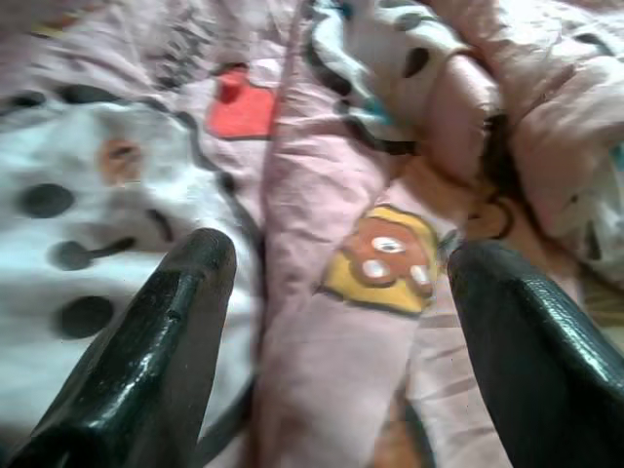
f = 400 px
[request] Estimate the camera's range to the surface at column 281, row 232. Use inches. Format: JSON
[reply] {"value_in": 7.6}
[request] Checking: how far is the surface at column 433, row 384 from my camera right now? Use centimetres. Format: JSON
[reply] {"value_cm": 17.7}
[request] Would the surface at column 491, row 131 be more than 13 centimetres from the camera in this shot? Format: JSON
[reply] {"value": true}
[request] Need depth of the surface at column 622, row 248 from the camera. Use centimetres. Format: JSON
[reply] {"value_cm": 23.7}
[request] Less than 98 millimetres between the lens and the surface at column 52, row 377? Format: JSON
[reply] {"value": false}
